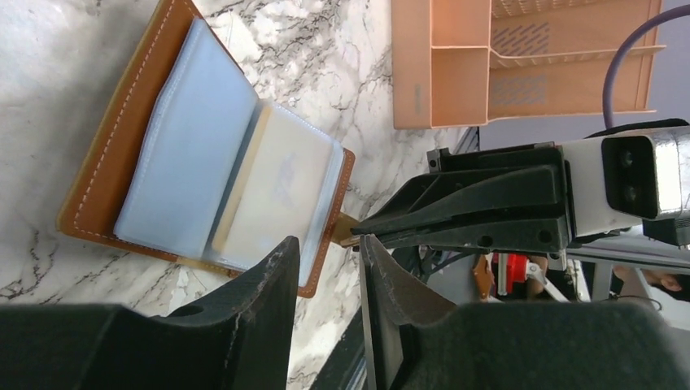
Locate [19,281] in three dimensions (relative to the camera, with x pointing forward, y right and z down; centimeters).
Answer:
(12.2, -11.5, 2.9)

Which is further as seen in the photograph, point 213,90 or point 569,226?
point 569,226

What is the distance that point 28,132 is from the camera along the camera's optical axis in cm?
12.1

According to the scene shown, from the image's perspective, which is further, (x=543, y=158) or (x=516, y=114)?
(x=516, y=114)

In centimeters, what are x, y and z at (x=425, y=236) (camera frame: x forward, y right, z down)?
(21.8, 4.7, 2.3)

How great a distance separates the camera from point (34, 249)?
0.410ft

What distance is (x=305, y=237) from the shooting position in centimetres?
21.4

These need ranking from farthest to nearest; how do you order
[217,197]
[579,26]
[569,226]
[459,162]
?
1. [579,26]
2. [459,162]
3. [569,226]
4. [217,197]

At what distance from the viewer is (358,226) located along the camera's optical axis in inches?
8.80

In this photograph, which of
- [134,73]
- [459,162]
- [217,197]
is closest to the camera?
[134,73]

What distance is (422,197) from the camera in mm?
235

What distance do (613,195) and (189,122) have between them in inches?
8.71

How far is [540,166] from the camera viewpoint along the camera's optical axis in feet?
0.666

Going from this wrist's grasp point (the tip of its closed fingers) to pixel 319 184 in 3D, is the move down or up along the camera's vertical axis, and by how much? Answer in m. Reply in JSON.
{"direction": "up", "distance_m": 0.028}

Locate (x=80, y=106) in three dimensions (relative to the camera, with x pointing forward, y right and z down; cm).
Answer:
(13.4, -10.3, -3.5)

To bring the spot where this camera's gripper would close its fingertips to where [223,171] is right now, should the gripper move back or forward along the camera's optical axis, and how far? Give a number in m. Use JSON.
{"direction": "forward", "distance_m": 0.027}

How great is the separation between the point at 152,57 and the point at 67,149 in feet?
0.156

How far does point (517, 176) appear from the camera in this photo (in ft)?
0.665

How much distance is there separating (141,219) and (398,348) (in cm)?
11.4

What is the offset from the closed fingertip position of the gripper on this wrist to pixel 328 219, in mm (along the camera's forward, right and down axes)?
(78, -6, -5)

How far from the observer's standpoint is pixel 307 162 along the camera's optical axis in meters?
0.216

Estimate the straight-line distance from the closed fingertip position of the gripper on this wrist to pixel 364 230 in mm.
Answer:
71

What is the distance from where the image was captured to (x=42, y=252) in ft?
0.417

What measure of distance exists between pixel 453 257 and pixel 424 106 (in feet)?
1.200

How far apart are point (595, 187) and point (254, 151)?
19.4cm

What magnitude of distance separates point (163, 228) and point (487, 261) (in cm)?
89.4

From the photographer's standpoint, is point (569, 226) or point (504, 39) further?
point (504, 39)
